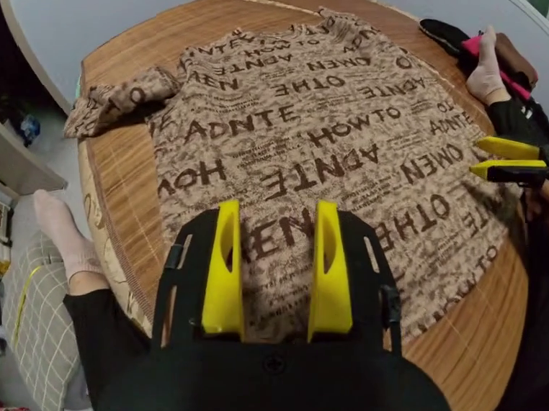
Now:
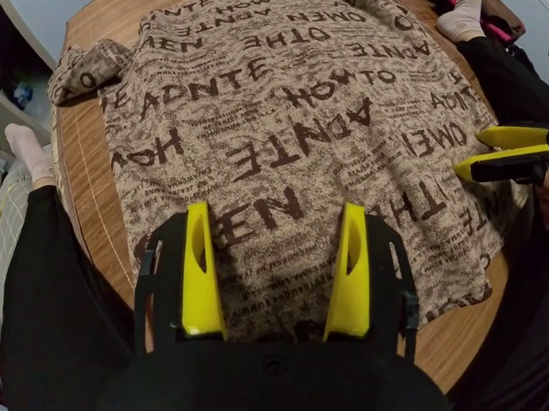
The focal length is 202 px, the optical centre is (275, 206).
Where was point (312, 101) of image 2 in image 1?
[332, 137]
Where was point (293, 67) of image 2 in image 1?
[317, 110]
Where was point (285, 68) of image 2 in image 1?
[310, 110]
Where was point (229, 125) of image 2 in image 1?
[263, 157]
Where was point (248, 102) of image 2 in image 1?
[279, 138]
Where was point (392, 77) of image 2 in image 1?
[397, 113]
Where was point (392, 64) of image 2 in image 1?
[396, 101]
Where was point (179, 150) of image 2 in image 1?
[222, 176]
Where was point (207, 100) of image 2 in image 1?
[245, 134]
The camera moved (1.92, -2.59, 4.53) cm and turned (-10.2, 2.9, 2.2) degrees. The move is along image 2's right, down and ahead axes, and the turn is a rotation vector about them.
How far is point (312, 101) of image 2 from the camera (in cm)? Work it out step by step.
Match in image 1: (332, 137)
Lens distortion: too large to triangulate
Estimated depth ≈ 23.8 cm
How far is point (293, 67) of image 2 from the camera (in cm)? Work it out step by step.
Match in image 1: (317, 110)
Lens distortion: too large to triangulate
Estimated depth ≈ 25.3 cm
